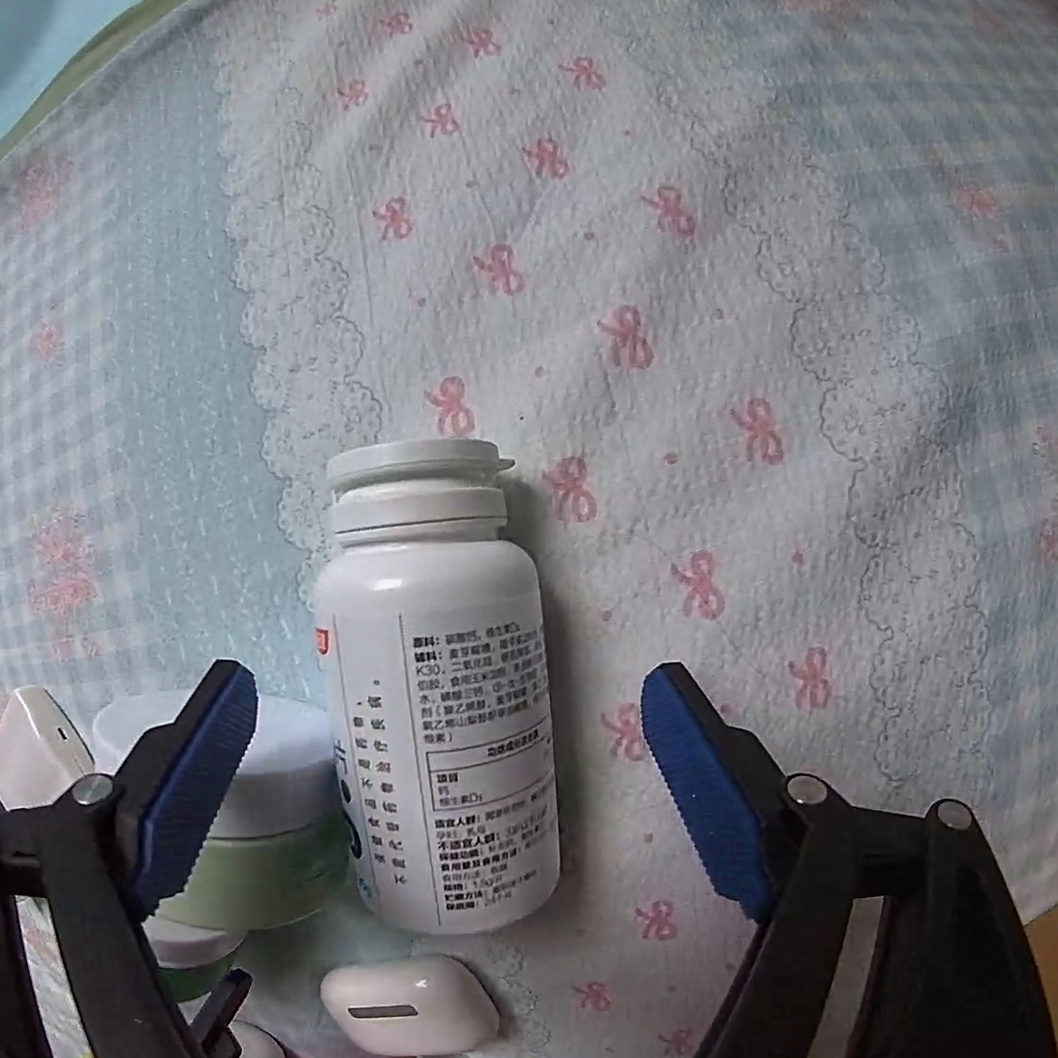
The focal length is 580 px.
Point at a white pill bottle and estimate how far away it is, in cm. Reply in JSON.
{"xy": [431, 608], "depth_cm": 10.7}
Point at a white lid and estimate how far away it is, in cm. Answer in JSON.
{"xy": [436, 477], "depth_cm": 11.4}
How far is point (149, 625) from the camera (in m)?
0.177
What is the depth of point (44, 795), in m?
0.179
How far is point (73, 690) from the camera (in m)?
0.191
